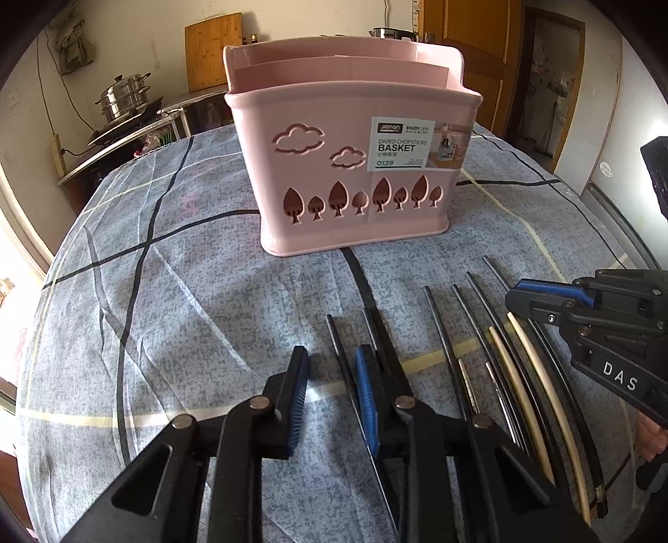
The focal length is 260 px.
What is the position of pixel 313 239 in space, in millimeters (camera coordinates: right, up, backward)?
(-11, 32, -169)

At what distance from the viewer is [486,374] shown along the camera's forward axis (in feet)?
0.375

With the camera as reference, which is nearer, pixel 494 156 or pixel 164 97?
pixel 494 156

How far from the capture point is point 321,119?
0.348ft

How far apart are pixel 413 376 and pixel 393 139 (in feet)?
0.409

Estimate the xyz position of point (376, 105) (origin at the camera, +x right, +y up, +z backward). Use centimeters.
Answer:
(2.3, 9.0, -10.2)

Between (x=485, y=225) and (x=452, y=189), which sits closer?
(x=452, y=189)

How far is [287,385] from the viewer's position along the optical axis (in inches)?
3.51

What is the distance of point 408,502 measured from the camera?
0.041 m

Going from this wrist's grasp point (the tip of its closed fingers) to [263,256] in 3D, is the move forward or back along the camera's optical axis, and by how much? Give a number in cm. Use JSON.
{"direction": "forward", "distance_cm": 4.1}

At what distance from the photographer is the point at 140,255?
0.577 feet

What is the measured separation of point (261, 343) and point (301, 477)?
7.1cm

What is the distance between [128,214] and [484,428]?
347 millimetres

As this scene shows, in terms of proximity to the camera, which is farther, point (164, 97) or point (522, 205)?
point (164, 97)

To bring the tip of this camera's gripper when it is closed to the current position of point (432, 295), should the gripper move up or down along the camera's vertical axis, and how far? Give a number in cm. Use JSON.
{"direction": "up", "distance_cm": 3.0}

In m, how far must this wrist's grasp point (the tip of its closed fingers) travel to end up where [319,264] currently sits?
0.059

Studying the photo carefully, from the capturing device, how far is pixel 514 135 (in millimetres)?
2090

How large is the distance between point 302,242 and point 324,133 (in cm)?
7.5

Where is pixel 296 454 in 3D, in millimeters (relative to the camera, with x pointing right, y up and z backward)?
(-15, -74, -97)

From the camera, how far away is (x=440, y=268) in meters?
0.158

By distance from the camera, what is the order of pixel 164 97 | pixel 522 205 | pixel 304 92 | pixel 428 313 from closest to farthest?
pixel 304 92 < pixel 428 313 < pixel 522 205 < pixel 164 97

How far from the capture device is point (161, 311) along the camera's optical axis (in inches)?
5.58

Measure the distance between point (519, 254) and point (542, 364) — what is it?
0.094m

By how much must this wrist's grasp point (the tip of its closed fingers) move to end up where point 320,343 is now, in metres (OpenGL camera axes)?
(-0.005, 0.006, 0.001)

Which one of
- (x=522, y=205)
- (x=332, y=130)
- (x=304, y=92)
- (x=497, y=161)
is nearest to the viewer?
(x=304, y=92)

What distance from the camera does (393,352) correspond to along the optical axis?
126 mm

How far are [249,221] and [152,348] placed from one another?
0.120 m
